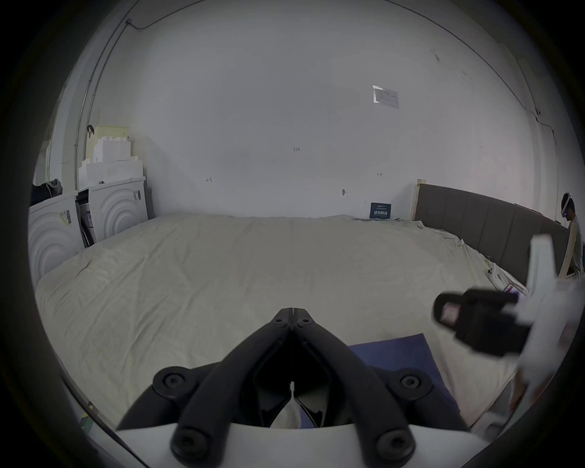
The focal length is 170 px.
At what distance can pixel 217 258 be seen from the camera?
1.747 ft

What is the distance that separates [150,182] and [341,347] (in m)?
1.745

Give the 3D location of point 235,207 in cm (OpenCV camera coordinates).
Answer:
(-42.2, -19.9, 120.8)

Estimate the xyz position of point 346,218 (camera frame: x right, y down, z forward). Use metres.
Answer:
(0.358, -0.112, 1.127)

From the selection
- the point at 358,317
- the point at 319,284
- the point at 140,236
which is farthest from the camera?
the point at 140,236

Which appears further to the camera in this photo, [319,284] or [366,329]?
[319,284]

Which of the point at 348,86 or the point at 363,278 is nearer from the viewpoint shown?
the point at 363,278

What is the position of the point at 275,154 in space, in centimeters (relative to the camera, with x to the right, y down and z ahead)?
(-12.1, -54.0, 108.9)

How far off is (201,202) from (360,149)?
1240 mm

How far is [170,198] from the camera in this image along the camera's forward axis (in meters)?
1.187

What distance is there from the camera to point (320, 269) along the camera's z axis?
502mm

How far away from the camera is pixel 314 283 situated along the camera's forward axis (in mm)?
438

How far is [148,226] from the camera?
0.843 metres

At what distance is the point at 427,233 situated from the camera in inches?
30.19

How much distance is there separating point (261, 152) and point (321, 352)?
1211 millimetres

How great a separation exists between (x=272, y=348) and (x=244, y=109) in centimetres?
134.0

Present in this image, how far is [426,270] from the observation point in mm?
465

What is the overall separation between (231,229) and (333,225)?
53.8 centimetres

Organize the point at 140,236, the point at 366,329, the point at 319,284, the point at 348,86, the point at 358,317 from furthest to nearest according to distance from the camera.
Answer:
the point at 348,86
the point at 140,236
the point at 319,284
the point at 358,317
the point at 366,329

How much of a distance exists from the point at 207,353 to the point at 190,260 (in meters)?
0.361

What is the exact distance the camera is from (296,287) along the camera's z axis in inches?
16.52

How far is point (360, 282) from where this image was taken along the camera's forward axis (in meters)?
0.441

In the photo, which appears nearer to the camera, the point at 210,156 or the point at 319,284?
the point at 319,284
